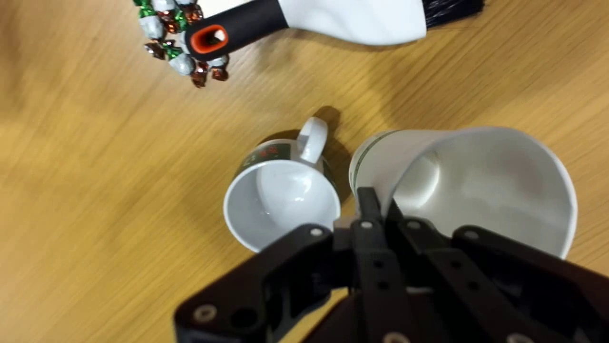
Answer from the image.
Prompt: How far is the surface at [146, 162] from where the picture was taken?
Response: roughly 433 mm

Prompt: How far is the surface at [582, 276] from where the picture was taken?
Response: roughly 99 mm

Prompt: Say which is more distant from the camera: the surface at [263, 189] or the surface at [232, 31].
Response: the surface at [263, 189]

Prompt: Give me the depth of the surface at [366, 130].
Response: roughly 415 mm

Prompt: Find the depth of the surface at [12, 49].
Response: roughly 370 mm

